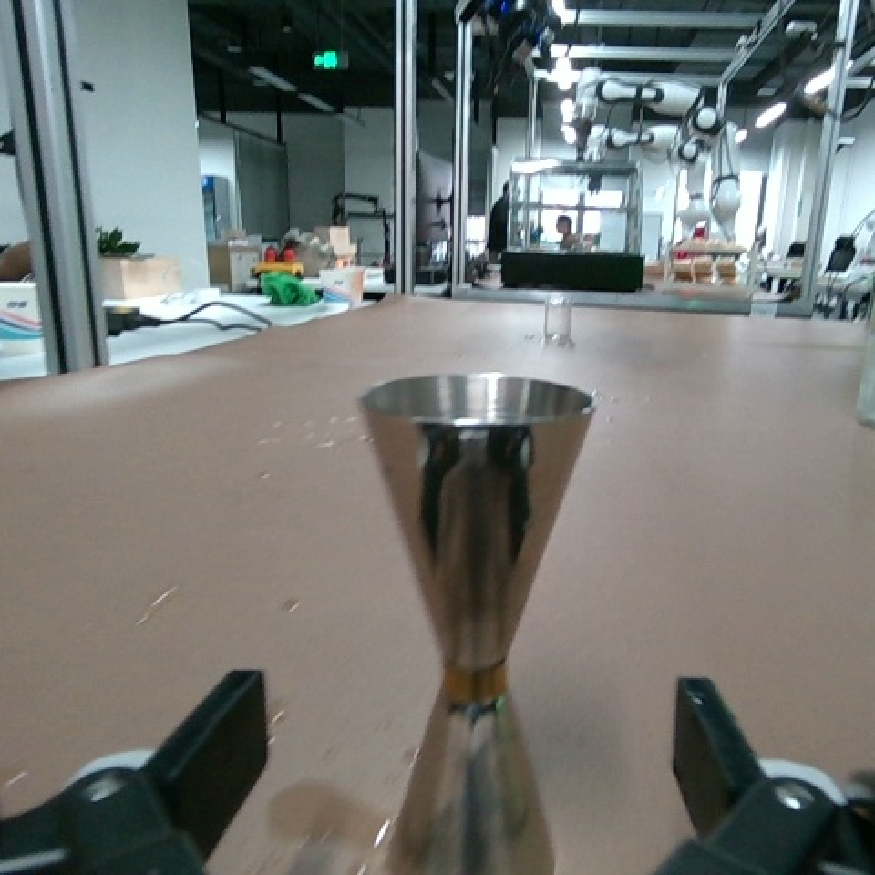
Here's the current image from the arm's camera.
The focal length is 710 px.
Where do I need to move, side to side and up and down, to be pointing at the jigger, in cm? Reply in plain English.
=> 0.3 cm right and 6.5 cm up to line up with the jigger.
